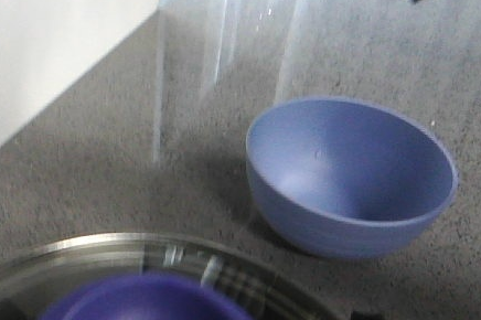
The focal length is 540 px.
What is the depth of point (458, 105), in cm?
58.3
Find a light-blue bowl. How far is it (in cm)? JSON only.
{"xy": [349, 178], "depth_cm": 45.7}
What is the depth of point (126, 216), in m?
0.432
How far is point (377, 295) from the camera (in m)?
0.386
